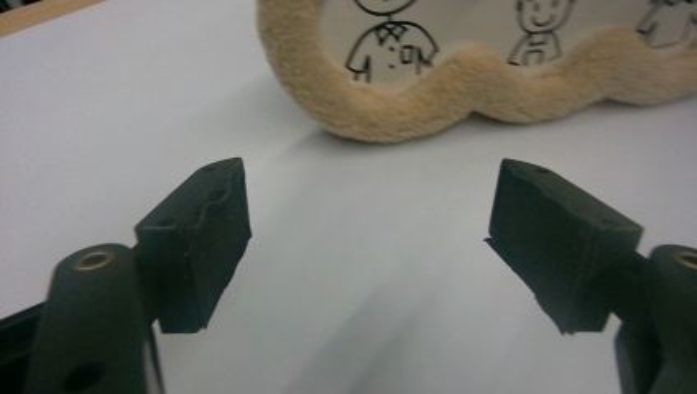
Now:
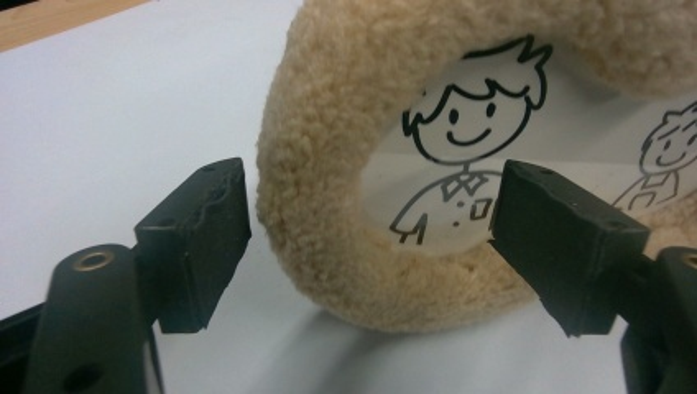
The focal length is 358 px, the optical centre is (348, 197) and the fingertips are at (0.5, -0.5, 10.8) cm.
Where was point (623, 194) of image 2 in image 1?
[515, 49]
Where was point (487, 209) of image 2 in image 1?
[412, 55]
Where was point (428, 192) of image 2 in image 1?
[366, 37]
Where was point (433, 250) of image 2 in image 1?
[379, 87]
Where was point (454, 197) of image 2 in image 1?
[386, 43]
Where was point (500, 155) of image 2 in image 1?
[412, 8]
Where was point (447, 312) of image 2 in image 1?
[399, 138]
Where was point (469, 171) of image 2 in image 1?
[392, 21]
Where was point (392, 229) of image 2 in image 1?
[347, 67]
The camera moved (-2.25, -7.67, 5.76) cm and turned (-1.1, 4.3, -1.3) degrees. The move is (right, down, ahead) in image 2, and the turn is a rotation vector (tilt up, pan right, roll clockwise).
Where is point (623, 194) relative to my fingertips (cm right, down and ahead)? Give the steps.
In image 1: (515, 49)
Lens distortion: small
Without the rotation = (515, 49) rotated by (1.1, -4.3, 1.3) degrees = (488, 49)
Disparity in y = 49 - 194 = -145 px
Pixels from centre = 49 - 197 = -148 px
Depth = (focal length * move down - pixels from centre * move ahead) / disparity = (358 * (-7.67) - (-148) * 5.76) / (-145) = (-2745.86 - (-852.48)) / (-145) = -1893.38 / (-145) = 13.1 cm
Right of the camera = (x - centre x) * depth / focal length = (623 - 348) * 13.1 / 358 = 10.1 cm
Down from the camera = (y - centre y) * depth / focal length = (194 - 197) * 13.1 / 358 = -0.1 cm
From the fingertips = (right, down, depth) - fingertips = (10.1, -0.1, 13.1) - (0.5, -0.5, 10.8) = (9.6, 0.4, 2.3) cm
Would closing now pinch that exact spot? no
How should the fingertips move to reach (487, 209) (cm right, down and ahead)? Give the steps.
In image 1: (412, 55)
Lens distortion: small
Without the rotation = (412, 55) rotated by (1.1, -4.3, 1.3) degrees = (388, 50)
Disparity in y = 50 - 209 = -159 px
Pixels from centre = 50 - 197 = -147 px
Depth = (focal length * move down - pixels from centre * move ahead) / disparity = (358 * (-7.67) - (-147) * 5.76) / (-159) = (-2745.86 - (-846.72)) / (-159) = -1899.14 / (-159) = 11.9 cm
Right of the camera = (x - centre x) * depth / focal length = (487 - 348) * 11.9 / 358 = 4.6 cm
Down from the camera = (y - centre y) * depth / focal length = (209 - 197) * 11.9 / 358 = 0.4 cm
From the fingertips = (right, down, depth) - fingertips = (4.6, 0.4, 11.9) - (0.5, -0.5, 10.8) = (4.1, 0.9, 1.1) cm
Would closing now pinch that exact spot? maybe
